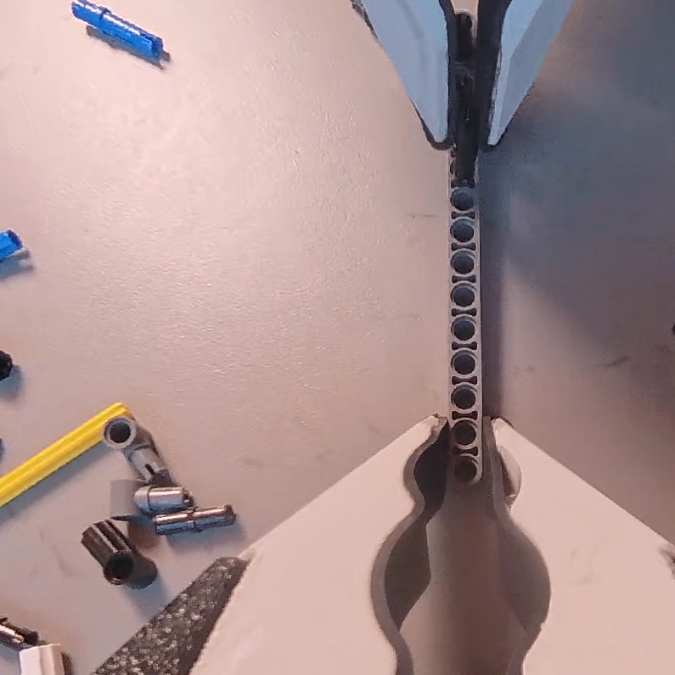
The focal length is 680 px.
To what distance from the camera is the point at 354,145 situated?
0.620 feet

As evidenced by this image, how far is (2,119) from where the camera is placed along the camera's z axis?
0.212 m

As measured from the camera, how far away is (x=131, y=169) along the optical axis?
7.82 inches

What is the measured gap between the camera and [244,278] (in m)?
0.179

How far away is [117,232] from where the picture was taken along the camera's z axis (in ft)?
0.628

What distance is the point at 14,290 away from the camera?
190mm

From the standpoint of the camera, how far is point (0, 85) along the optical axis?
0.711 ft

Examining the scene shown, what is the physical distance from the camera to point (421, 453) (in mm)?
118
